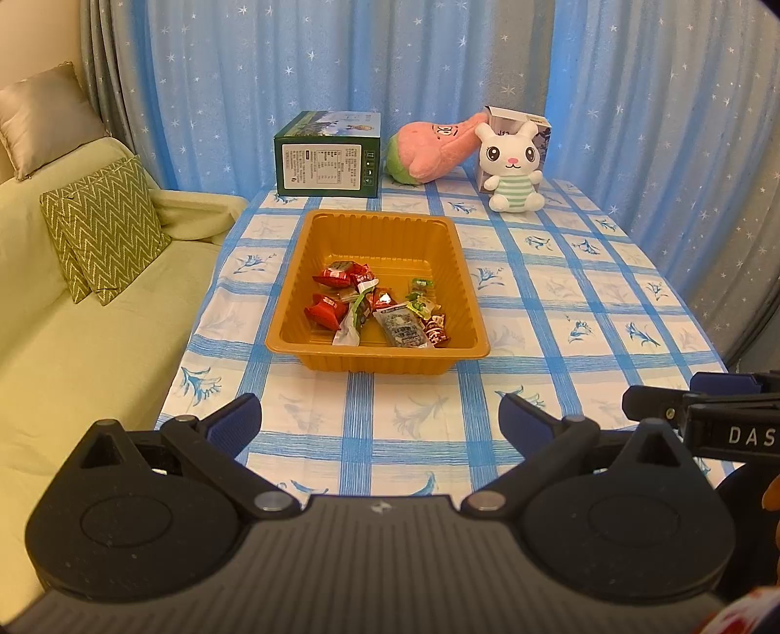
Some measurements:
Width of the orange plastic tray please. Measure in centimetres.
Answer: 21.5
closest to cam between the orange plastic tray and the zigzag cushion @ <115, 236>?
Answer: orange plastic tray
